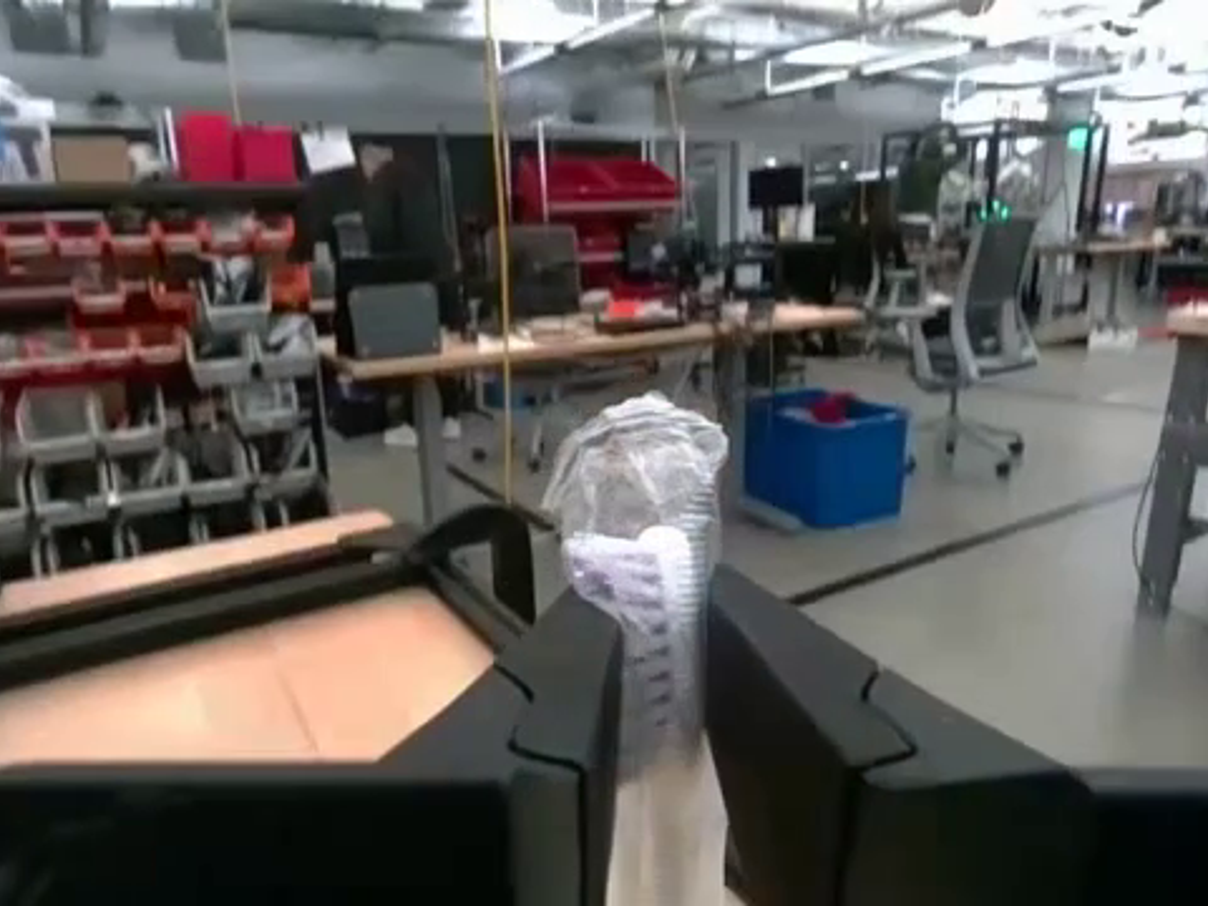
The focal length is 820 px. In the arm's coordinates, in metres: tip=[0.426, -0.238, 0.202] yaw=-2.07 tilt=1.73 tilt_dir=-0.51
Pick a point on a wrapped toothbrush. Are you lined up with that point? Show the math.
Wrapped toothbrush: pixel (632, 590)
Where the gripper would land if it went straight down: (656, 595)
Error right in the image ≈ -0.004 m
Error up in the image ≈ -0.014 m
Image right, in the arm's axes = (cos(yaw), sin(yaw)) = (cos(-2.07), sin(-2.07)) = (-0.479, -0.878)
Image up, in the arm's axes = (-sin(yaw), cos(yaw)) = (0.878, -0.479)
Move = error right × image right + error up × image up = -0.004 × (-0.479, -0.878) + (-0.014) × (0.878, -0.479) = (-0.010, 0.010) m
Goal = tip + move = (0.426, -0.238) + (-0.010, 0.010) = (0.416, -0.228) m
Distance to move = √((-0.010)² + 0.010²) = 0.014 m
Lined up (within 0.02 m)? 0.014 < 0.02, so yes
